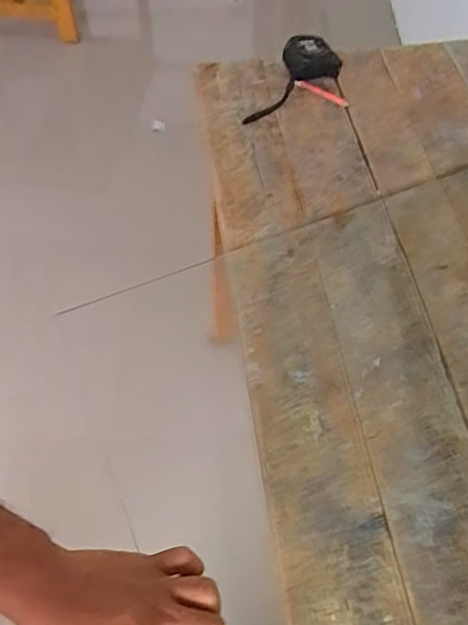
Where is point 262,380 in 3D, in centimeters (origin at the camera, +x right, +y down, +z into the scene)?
(2.7, 6.8, 56.5)

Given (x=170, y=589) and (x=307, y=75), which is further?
(x=307, y=75)

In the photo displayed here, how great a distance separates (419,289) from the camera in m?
0.63

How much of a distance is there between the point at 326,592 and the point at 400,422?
16.8 centimetres

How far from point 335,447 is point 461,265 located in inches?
10.43

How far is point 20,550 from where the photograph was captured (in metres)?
0.37

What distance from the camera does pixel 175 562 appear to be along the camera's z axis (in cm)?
41.2

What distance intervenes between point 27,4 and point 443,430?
201.9 cm

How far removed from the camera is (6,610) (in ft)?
1.16

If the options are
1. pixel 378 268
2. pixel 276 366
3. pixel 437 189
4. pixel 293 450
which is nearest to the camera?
pixel 293 450

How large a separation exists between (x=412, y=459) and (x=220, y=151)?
17.76 inches

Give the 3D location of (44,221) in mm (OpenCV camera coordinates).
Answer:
(-616, -295, 1846)

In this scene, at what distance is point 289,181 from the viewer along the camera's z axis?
28.36 inches

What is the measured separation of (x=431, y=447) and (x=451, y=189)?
1.118 ft

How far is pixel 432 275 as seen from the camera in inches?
25.06

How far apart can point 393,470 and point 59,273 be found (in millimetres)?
1400

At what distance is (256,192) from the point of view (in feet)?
2.33

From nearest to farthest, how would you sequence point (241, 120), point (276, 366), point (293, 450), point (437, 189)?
point (293, 450)
point (276, 366)
point (437, 189)
point (241, 120)

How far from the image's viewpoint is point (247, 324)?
0.60 m

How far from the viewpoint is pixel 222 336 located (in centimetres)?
129.7

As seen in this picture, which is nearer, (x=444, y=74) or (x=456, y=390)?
(x=456, y=390)

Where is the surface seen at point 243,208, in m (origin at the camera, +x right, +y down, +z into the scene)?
(0.010, -0.124, 0.692)

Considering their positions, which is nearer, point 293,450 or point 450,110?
point 293,450
